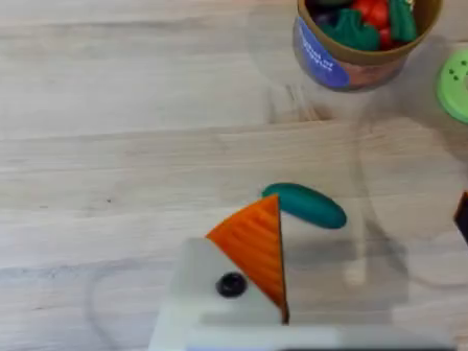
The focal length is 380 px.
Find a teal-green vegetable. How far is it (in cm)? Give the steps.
Location: (304, 205)
Edge pixels: (267, 186), (346, 221)
Span in pixels = √((346 − 267)² + (221 − 186)²) = 86 px
Real span ≈ 9.0 cm
Distance from the camera = focal length × real span / span in pixels = 380 × 9.0 / 86 = 39.8 cm
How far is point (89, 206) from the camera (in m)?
0.41
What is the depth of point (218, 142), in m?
0.42
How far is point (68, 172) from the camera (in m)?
0.41
